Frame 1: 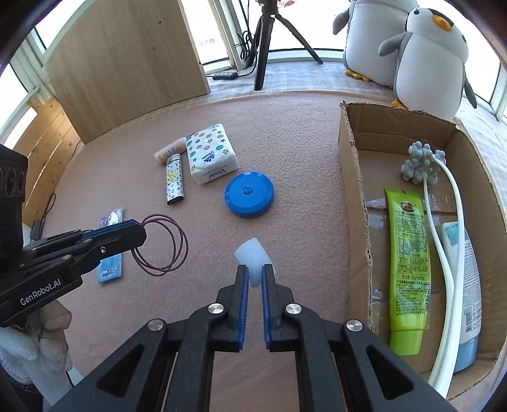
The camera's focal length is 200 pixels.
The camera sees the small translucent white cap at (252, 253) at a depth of 0.132 meters.
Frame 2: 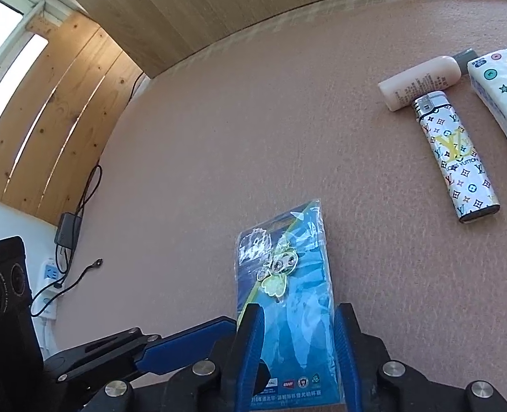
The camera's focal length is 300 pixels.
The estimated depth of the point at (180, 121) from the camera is 0.371 meters.
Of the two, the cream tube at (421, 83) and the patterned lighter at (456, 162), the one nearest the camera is the patterned lighter.
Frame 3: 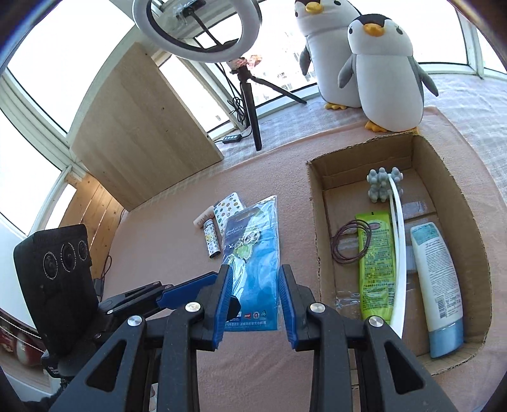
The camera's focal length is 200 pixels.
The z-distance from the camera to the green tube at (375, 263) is 0.178 meters.
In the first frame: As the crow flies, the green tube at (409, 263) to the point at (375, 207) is 0.064 meters.
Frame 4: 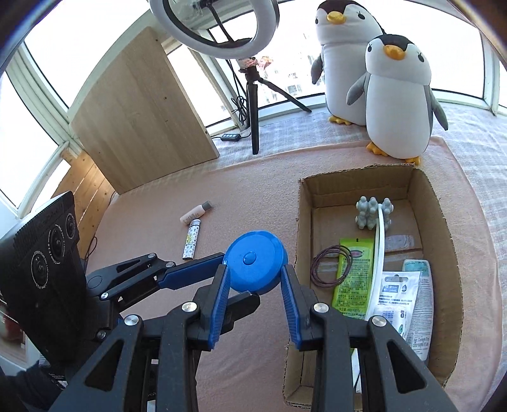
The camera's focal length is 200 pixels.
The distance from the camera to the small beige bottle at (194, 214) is 0.373 meters.
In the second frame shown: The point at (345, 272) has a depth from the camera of 0.150 meters.
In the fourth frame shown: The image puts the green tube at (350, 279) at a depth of 0.194 meters.
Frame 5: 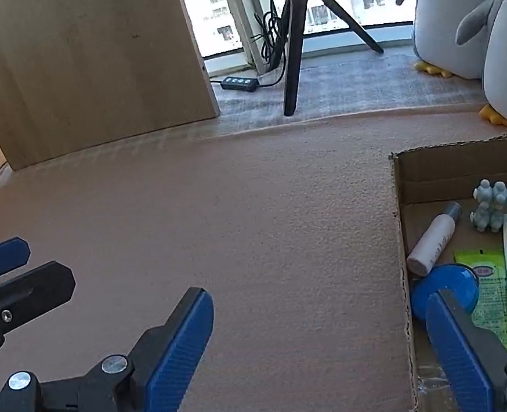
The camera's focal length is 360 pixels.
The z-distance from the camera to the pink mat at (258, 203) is 0.372 meters.
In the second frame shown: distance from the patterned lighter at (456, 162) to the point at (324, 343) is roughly 0.109 meters
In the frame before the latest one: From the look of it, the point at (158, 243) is 0.401 meters from the camera.
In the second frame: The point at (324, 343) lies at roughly 0.114 meters from the camera.
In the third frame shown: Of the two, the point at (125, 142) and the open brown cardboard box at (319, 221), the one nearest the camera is the open brown cardboard box at (319, 221).
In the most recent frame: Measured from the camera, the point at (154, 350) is 0.085 meters away.
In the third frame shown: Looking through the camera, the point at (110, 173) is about 0.580 meters away.
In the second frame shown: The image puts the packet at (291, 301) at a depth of 0.134 meters.
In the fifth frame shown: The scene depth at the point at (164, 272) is 0.357 meters.
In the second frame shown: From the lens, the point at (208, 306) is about 0.207 meters away.
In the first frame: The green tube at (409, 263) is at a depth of 0.120 meters.
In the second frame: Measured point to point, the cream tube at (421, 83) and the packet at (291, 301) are 0.146 meters apart.
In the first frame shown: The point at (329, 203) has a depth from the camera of 0.181 meters.
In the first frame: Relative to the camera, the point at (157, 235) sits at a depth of 0.212 meters.
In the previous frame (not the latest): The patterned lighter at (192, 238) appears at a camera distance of 0.347 meters.
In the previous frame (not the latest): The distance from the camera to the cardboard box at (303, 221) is 0.229 meters.
